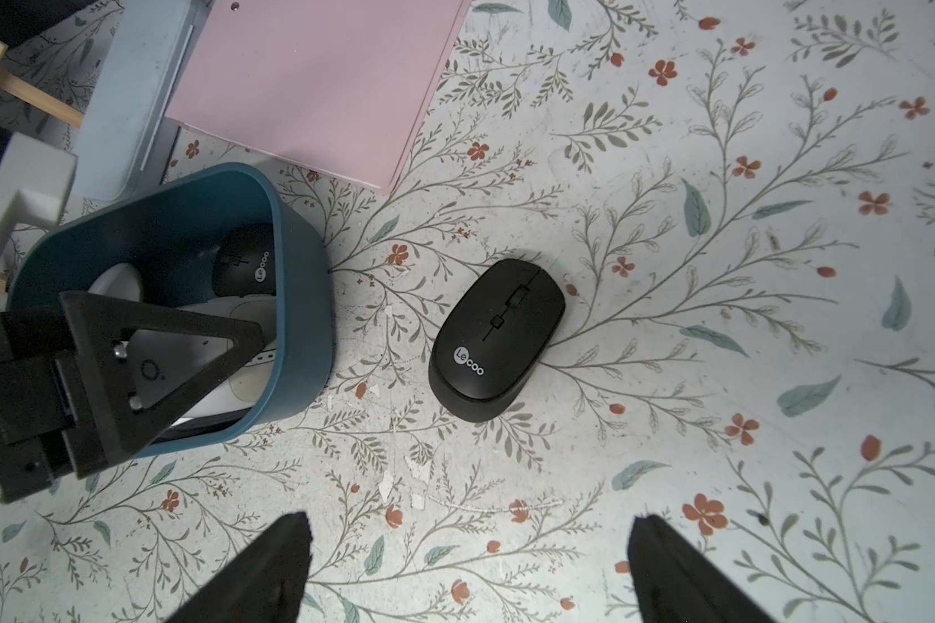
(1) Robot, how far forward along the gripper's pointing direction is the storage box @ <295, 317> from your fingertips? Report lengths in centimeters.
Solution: 13.6 centimeters.
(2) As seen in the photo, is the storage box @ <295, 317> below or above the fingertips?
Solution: Above.
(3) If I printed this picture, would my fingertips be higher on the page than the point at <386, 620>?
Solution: Yes.
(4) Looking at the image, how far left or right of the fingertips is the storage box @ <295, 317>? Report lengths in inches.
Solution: 4.2 inches to the left.
